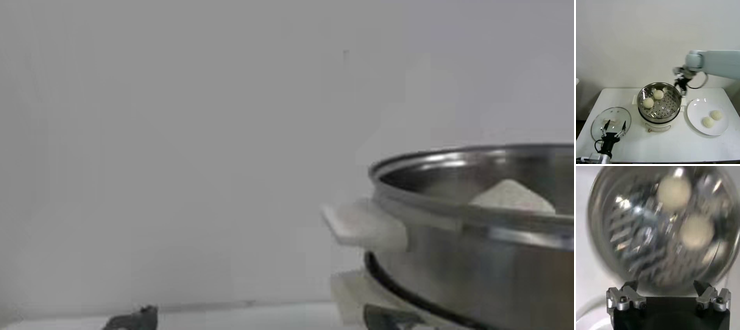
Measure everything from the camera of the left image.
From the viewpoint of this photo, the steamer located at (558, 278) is 26.3 cm away.
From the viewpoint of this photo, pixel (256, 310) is 65.7 cm away.
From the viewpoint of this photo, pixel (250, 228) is 65.9 cm away.
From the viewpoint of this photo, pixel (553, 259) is 26.3 cm away.
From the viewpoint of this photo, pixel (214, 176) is 64.1 cm away.
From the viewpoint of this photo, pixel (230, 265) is 66.2 cm away.
